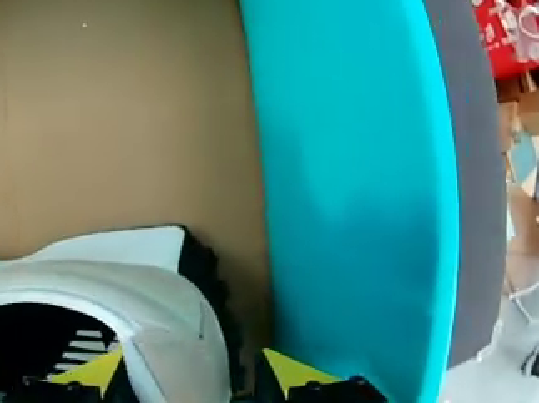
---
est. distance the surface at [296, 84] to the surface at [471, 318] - 27.0 centimetres
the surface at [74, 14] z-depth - 16.4 centimetres
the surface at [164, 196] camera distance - 18.6 centimetres
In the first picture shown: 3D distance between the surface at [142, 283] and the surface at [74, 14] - 16.4 centimetres
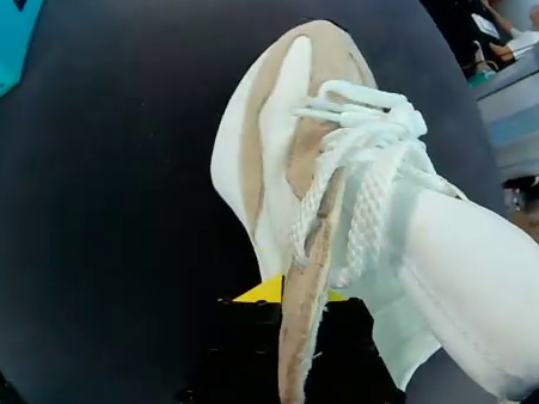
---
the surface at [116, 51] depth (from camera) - 17.9 centimetres
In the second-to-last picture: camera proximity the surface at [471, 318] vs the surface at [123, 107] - The surface at [123, 107]
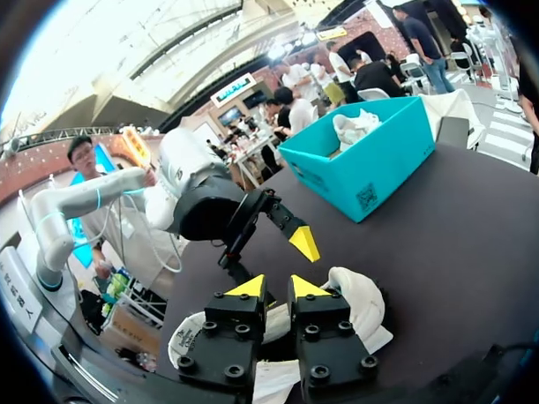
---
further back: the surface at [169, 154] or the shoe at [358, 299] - The surface at [169, 154]
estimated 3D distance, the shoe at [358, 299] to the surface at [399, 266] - 14.1 centimetres
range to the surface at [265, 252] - 44.2 centimetres
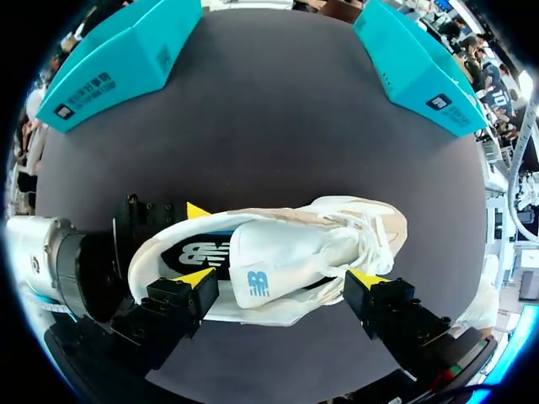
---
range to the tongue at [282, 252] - 12.1 centimetres
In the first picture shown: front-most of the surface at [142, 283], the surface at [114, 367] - The surface at [114, 367]
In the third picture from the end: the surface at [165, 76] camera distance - 19.1 centimetres
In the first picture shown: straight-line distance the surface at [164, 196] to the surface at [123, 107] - 5.4 centimetres
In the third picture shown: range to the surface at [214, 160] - 28.1 centimetres
